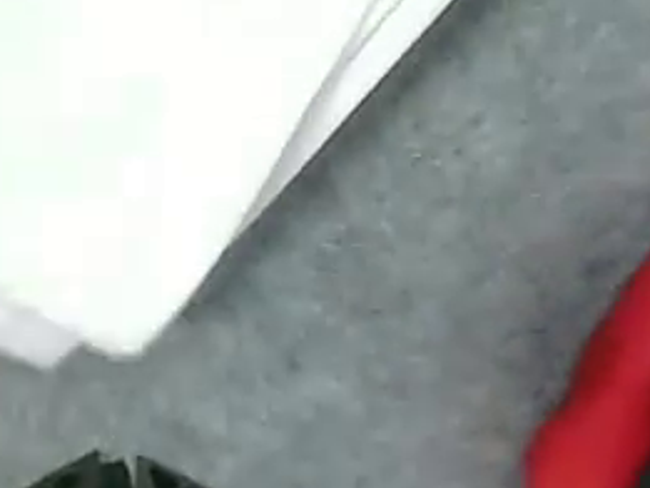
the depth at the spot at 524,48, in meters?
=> 0.202 m.
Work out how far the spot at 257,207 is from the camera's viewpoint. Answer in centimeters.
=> 20.3 cm.
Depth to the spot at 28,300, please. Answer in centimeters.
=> 20.3 cm.
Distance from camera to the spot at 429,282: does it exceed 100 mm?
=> Yes.
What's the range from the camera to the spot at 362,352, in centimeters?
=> 21.3 cm.
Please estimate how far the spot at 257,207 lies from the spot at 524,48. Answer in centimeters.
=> 5.2 cm.
